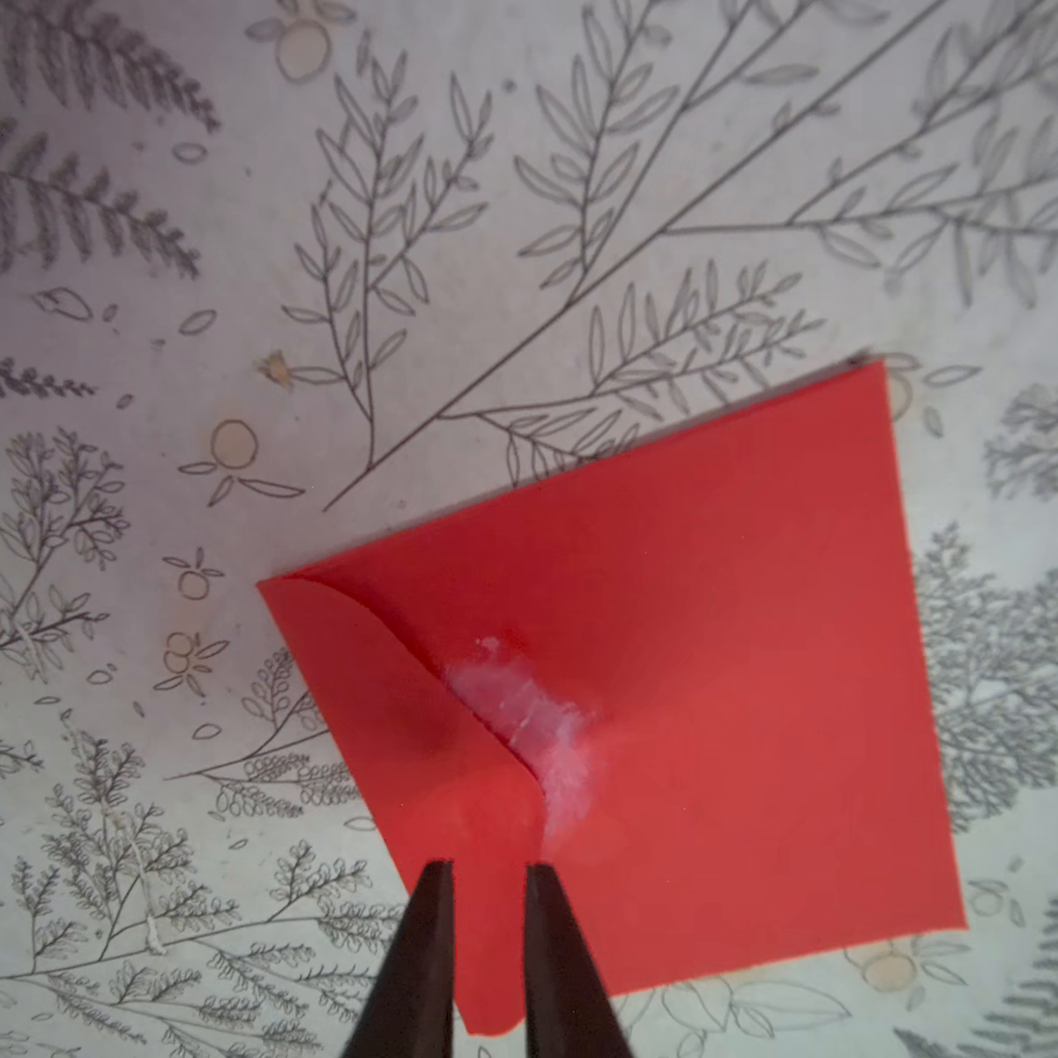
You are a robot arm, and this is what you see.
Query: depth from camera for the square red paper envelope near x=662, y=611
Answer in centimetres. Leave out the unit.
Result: 10.2
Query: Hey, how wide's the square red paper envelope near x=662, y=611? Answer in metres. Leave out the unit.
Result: 0.106
